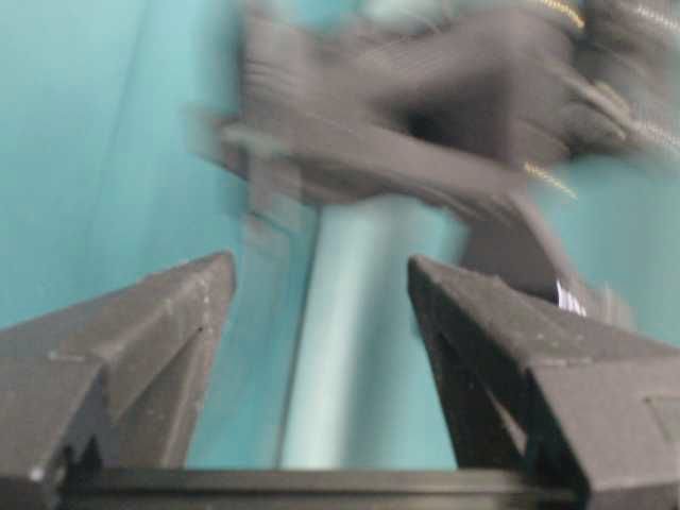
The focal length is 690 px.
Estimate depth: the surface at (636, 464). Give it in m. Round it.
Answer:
approx. 0.06 m
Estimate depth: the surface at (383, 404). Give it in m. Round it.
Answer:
approx. 0.55 m
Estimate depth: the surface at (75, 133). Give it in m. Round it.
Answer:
approx. 0.31 m
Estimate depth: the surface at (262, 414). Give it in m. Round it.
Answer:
approx. 0.49 m
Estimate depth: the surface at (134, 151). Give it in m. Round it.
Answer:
approx. 0.35 m
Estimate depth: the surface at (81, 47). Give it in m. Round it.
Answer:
approx. 0.31 m
